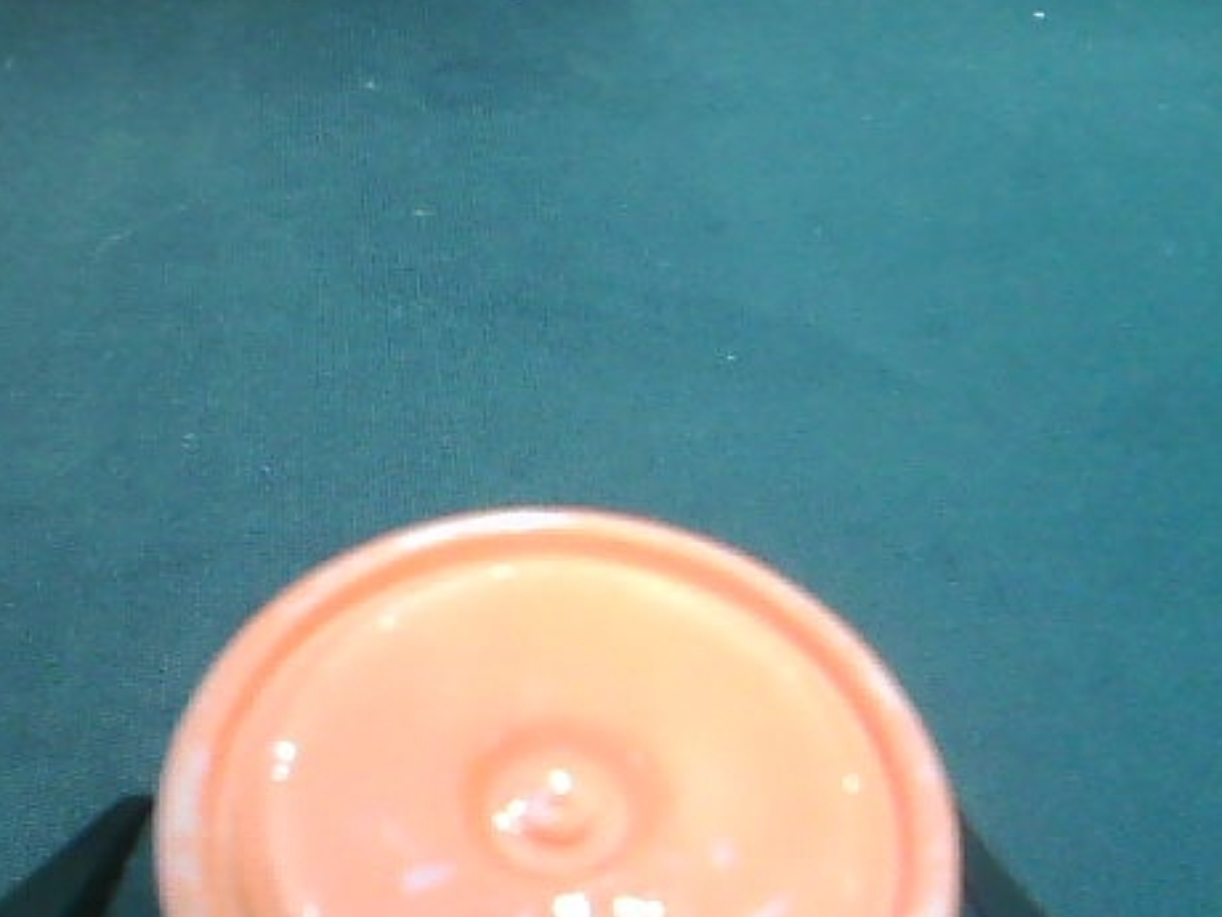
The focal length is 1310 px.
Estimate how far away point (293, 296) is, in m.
0.61
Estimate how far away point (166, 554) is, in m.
0.51
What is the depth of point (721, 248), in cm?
64.7
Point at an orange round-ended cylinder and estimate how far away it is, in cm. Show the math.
Position in the image: (561, 851)
Endpoints: (158, 854), (957, 854)
Size in pixels = 957 - 158 = 799 px
True size ~ 4.8 cm
Distance = focal length * true size / size in pixels = 1310 * 4.8 / 799 = 7.9 cm
